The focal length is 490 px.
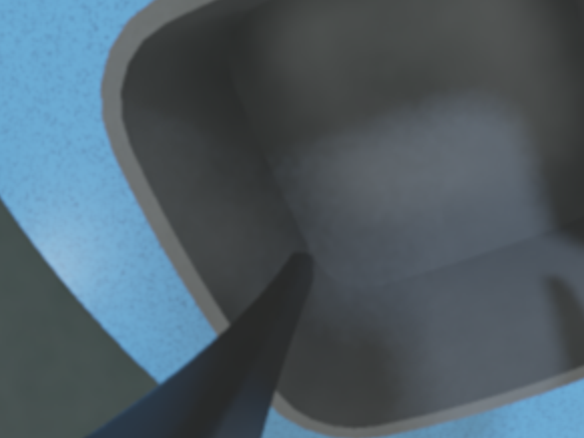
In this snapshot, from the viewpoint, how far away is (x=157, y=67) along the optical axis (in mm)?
115

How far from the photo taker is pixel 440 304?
16.8cm

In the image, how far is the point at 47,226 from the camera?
0.742 ft

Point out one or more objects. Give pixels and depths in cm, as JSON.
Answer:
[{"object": "bin", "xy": [436, 139], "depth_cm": 16.4}]

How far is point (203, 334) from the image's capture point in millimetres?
233

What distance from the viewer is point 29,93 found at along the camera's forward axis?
0.196 metres

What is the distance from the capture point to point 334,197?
18.2 centimetres
